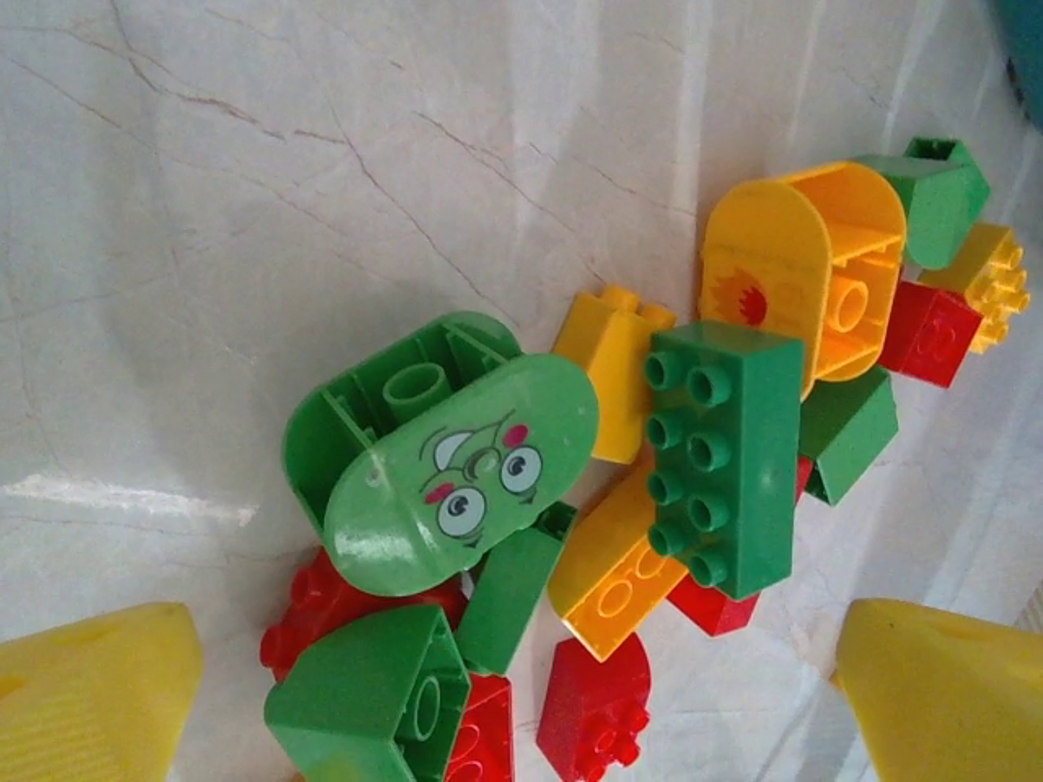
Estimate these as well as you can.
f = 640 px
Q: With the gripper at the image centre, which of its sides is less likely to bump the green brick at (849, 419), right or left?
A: left
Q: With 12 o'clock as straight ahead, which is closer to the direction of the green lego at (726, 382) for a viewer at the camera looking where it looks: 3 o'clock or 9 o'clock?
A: 3 o'clock
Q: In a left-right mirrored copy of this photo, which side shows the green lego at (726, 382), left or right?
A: left
